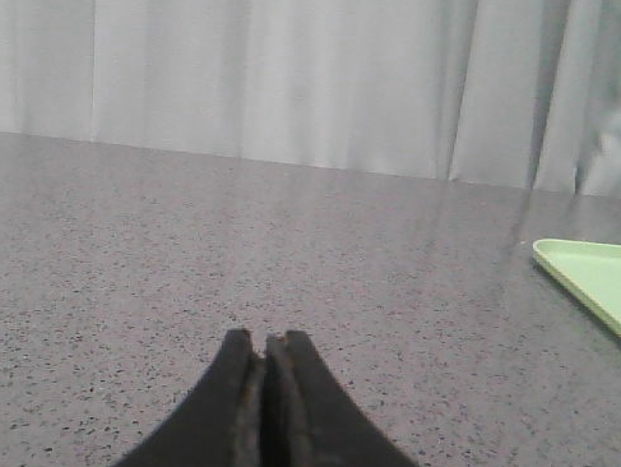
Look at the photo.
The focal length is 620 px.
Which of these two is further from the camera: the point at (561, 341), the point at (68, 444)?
the point at (561, 341)

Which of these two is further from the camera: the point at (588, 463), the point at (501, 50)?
the point at (501, 50)

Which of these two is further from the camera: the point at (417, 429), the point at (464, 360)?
the point at (464, 360)

